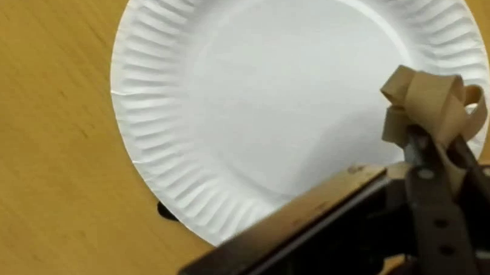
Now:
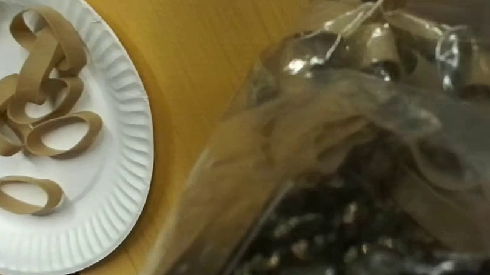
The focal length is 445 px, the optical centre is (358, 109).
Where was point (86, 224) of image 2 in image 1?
hidden
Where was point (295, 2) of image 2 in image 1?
out of view
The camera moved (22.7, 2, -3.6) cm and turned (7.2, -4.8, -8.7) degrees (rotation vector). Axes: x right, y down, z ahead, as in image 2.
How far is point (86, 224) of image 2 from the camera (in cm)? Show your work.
Match in image 1: hidden, so can't triangulate
Depth ≈ 31.4 cm
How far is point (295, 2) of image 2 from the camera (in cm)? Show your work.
Match in image 1: out of view, so can't triangulate
Depth ≈ 26.7 cm
